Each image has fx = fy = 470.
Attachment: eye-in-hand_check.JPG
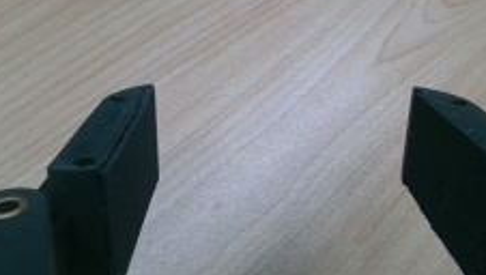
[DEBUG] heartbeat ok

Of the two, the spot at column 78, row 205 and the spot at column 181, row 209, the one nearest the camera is the spot at column 78, row 205.
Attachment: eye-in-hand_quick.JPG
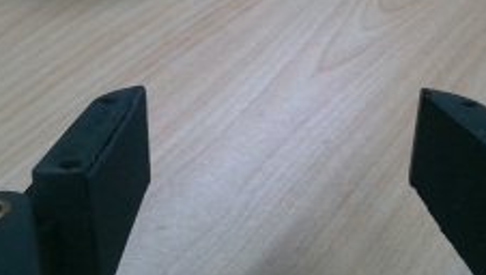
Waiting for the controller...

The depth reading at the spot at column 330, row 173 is 15.3 centimeters.
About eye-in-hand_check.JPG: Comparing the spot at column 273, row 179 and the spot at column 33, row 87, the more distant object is the spot at column 33, row 87.
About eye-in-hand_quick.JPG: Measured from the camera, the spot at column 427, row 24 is 19.2 centimeters away.
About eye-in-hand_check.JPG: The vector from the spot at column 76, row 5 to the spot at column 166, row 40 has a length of 4.9 centimeters.
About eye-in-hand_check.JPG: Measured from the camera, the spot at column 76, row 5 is 20.2 centimeters away.
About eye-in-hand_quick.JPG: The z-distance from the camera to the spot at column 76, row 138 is 7.9 centimeters.
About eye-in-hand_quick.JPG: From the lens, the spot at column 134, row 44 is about 19.1 centimeters away.
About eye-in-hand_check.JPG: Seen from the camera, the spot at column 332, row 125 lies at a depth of 16.1 centimeters.
